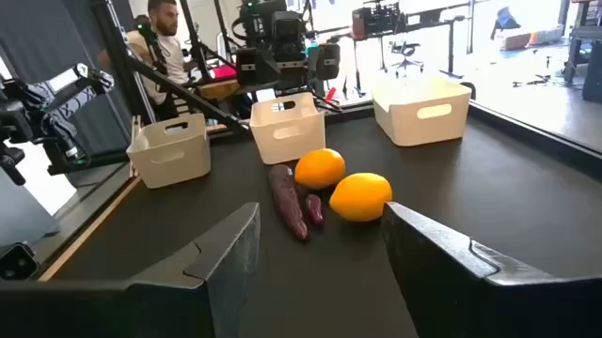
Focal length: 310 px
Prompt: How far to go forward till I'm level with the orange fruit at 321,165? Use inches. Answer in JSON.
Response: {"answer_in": 12.5}

